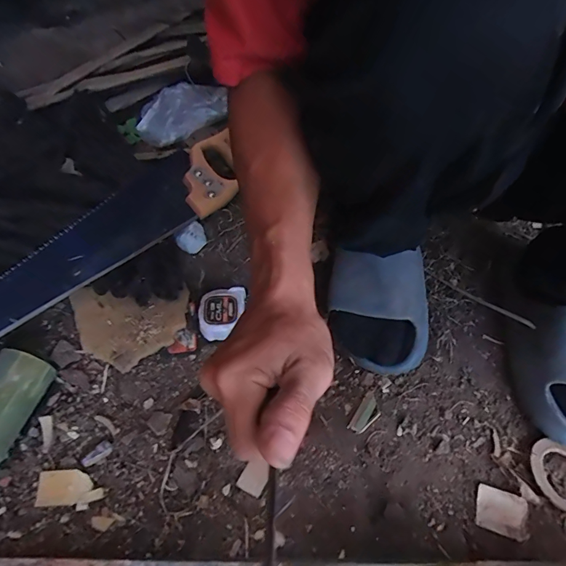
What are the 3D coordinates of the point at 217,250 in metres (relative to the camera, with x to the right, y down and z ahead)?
(-0.098, -0.048, 0.584)

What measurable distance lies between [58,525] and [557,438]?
1.687 feet

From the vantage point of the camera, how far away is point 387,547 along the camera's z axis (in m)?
0.373

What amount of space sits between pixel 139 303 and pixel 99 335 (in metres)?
0.061

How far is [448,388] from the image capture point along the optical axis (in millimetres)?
465

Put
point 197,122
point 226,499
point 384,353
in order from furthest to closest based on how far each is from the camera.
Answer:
point 197,122
point 384,353
point 226,499

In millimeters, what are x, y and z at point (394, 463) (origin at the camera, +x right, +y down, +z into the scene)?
(118, 191, 414)

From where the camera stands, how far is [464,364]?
18.95 inches

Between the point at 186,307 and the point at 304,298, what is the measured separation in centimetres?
29.0

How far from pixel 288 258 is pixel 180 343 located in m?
0.276

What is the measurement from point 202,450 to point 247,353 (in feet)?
0.791

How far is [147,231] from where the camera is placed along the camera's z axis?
537mm

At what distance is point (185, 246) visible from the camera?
1.863ft

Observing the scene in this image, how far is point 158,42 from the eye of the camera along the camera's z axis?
83.9 cm

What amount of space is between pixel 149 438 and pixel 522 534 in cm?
38.8

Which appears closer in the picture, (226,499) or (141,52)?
(226,499)

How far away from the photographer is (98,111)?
65.8 cm

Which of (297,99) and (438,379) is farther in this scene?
(438,379)

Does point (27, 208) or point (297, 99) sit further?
point (27, 208)

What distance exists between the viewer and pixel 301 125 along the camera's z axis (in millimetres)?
303

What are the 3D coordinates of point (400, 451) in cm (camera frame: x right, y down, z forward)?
(12.7, 18.1, 42.2)

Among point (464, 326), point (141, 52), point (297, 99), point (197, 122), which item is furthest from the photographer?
point (141, 52)

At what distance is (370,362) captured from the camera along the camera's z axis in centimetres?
45.8
